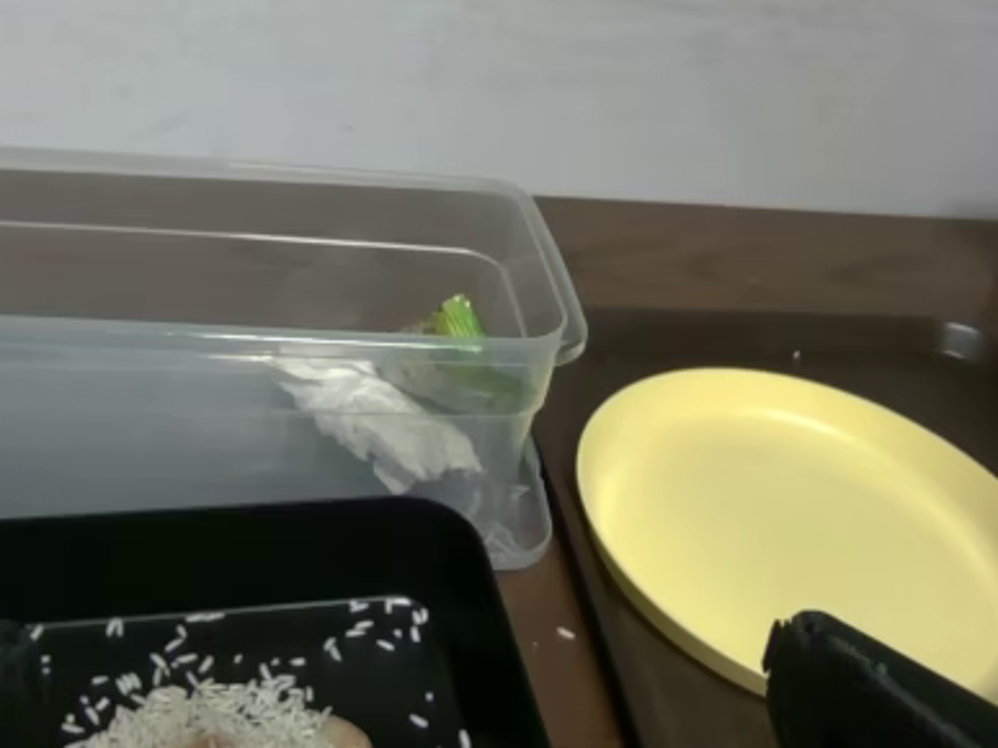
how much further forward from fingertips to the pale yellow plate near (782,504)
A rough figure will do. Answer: 9 inches forward.
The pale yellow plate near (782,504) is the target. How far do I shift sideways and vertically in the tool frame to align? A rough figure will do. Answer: The gripper should go 6 inches to the right and 5 inches down.
